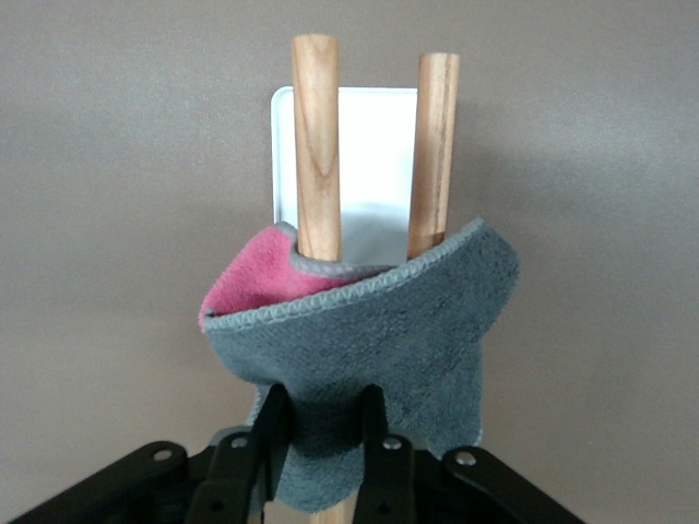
The depth of the tray at (377, 153) is 25.7 centimeters.
Comparing pixel (200, 141) with pixel (306, 355), the nearer to the camera is pixel (306, 355).
Pixel (531, 493) has a depth from the camera of 9.8 centimeters.
The camera is separated from the cloth at (371, 340) by 14.0 centimeters.
Pixel (554, 308) appears at a camera distance of 29.2 centimeters.
